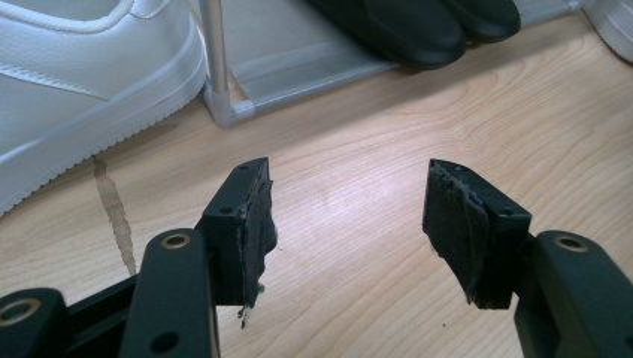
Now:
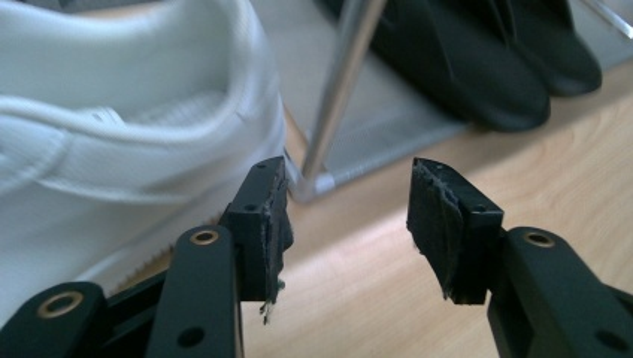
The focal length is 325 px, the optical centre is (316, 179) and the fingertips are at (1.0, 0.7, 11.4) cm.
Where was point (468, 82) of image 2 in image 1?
[386, 20]
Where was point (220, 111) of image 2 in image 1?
[112, 9]
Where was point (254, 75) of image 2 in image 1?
out of view
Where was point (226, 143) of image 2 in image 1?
[123, 39]
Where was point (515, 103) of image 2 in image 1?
[434, 40]
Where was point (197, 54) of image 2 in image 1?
out of view
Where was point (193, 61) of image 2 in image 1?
out of view
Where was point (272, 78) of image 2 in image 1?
out of view
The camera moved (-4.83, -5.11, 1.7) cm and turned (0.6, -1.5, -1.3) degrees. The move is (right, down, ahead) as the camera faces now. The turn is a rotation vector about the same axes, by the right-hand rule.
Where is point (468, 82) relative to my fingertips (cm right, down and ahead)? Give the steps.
Same point in image 1: (386, 20)
Lens distortion: small
Without the rotation = (386, 20) rotated by (-0.6, 1.5, 1.3) degrees = (398, 25)
Parallax in x = 398 - 468 = -70 px
Pixels from centre = 398 - 316 = 82 px
Depth = (focal length * move right - pixels from centre * move ahead) / parallax = (325 * (-4.83) - 82 * 1.7) / (-70) = (-1569.75 - 139.4) / (-70) = -1709.15 / (-70) = 24.4 cm
Right of the camera = (x - centre x) * depth / focal length = (468 - 316) * 24.4 / 325 = 11.4 cm
Down from the camera = (y - centre y) * depth / focal length = (82 - 179) * 24.4 / 325 = -7.3 cm
From the fingertips = (right, down, depth) - fingertips = (11.4, -7.3, 24.4) - (1.0, 0.7, 11.4) = (10.4, -8.0, 13.0) cm
Between the fingers? no
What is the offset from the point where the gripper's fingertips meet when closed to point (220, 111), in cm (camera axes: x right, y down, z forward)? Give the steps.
Same point in image 1: (112, 9)
Lens distortion: small
Without the rotation = (112, 9) rotated by (-0.6, 1.5, 1.3) degrees = (128, 12)
Parallax in y = 12 - 111 = -99 px
Pixels from centre = 12 - 179 = -167 px
Depth = (focal length * move down - pixels from centre * move ahead) / parallax = (325 * (-5.11) - (-167) * 1.7) / (-99) = (-1660.75 - (-283.9)) / (-99) = -1376.85 / (-99) = 13.9 cm
Right of the camera = (x - centre x) * depth / focal length = (220 - 316) * 13.9 / 325 = -4.1 cm
Down from the camera = (y - centre y) * depth / focal length = (111 - 179) * 13.9 / 325 = -2.9 cm
From the fingertips = (right, down, depth) - fingertips = (-4.1, -2.9, 13.9) - (1.0, 0.7, 11.4) = (-5.1, -3.6, 2.5) cm
Between the fingers? no
